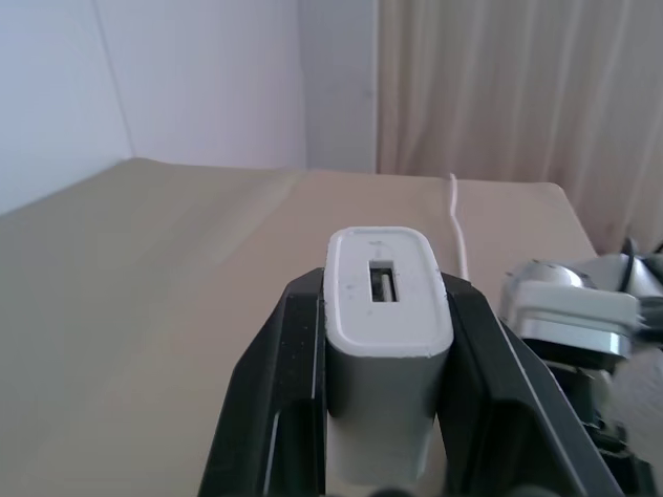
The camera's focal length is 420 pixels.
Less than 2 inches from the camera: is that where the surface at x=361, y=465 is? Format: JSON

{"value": false}

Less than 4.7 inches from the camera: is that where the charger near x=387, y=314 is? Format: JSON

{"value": true}

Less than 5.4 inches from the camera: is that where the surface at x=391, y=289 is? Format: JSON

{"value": true}

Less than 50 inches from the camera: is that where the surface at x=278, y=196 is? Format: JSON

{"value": true}

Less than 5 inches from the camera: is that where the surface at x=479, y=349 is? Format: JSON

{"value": true}

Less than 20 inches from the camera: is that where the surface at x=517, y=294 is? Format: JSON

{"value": true}

